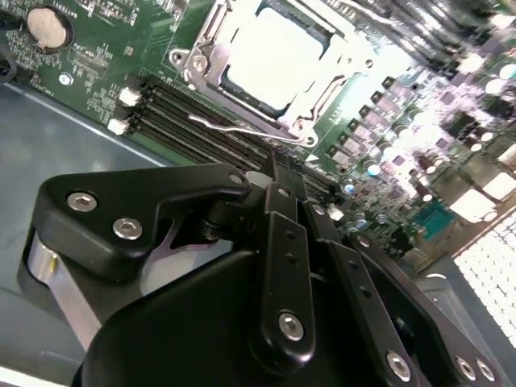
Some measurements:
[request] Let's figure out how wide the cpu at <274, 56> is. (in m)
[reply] Roughly 0.044 m
